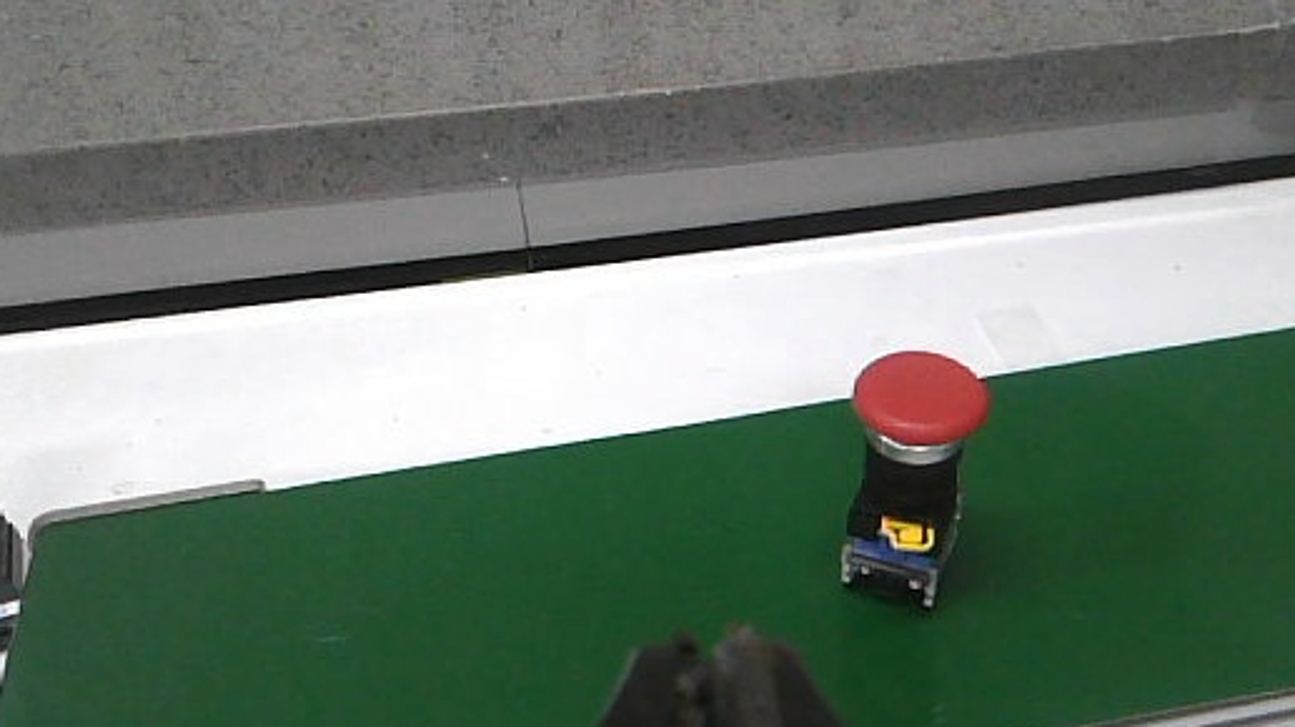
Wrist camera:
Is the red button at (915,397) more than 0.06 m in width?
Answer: nope
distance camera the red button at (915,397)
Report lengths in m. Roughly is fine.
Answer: The distance between the lens and the red button at (915,397) is 0.34 m.
